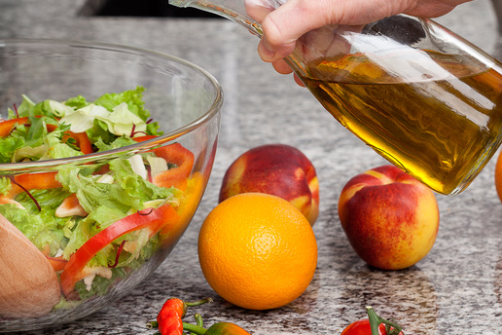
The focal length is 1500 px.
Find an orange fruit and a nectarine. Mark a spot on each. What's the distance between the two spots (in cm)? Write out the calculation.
Orange fruit: at (257, 250), depth ≈ 103.5 cm
Nectarine: at (274, 176), depth ≈ 113.5 cm
Difference in the image plane ≈ 3.8 cm
Depth difference = 113.5 - 103.5 = 10.0 cm
Distance = √(difference in the image plane² + depth difference²) = √(3.8² + 10.0²) = 10.7 cm
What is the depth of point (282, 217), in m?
1.051
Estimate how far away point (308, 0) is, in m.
0.997
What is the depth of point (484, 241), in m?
1.166
